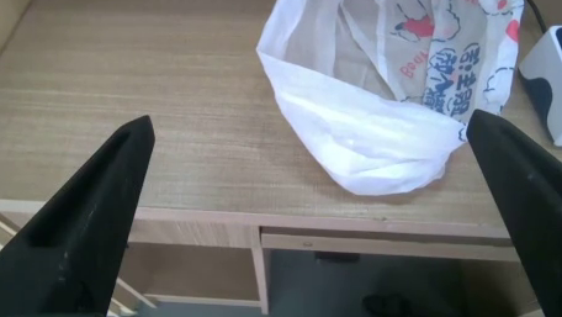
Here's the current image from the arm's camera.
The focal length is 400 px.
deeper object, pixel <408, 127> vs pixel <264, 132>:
pixel <264, 132>
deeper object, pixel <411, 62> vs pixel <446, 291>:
pixel <446, 291>
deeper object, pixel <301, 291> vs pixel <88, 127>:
pixel <301, 291>
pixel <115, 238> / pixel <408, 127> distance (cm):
28.6
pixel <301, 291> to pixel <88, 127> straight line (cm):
74.8
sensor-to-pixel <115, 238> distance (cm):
9.7
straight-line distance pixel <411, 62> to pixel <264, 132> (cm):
19.5
